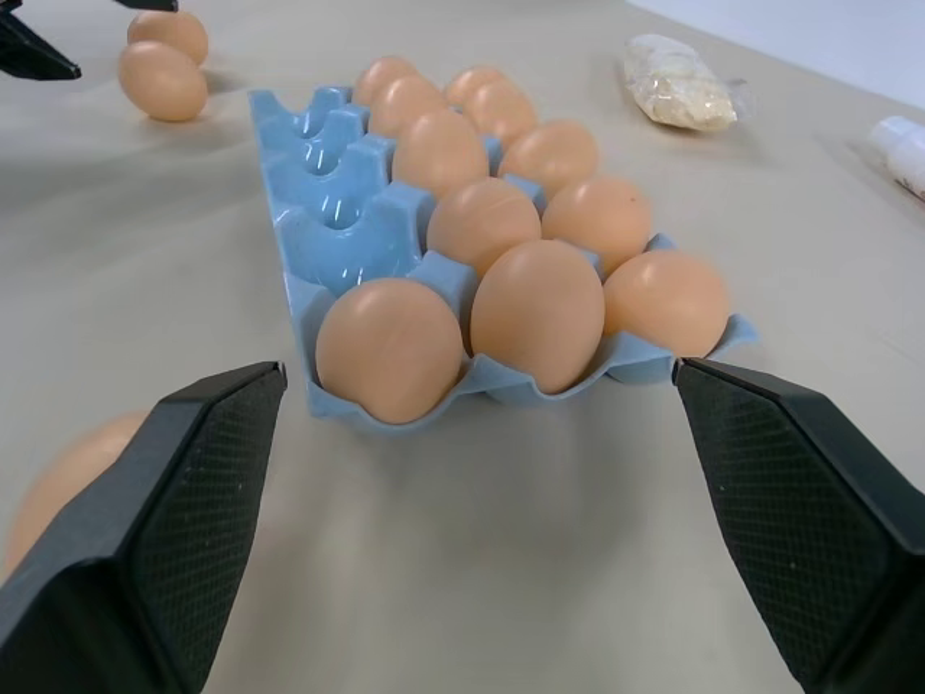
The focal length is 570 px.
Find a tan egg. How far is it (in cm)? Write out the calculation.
Position in the image: (390, 353)
Opposite edges: (330, 312), (454, 382)
Size in the image = √((454 − 330)² + (382 − 312)²) = 142 px
Actual size ≈ 3.9 cm
Distance = focal length × actual size ÷ size in the image = 570 × 3.9 ÷ 142 = 15.7 cm
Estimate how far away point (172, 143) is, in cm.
31.4
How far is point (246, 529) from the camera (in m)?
0.083
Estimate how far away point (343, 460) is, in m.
0.162
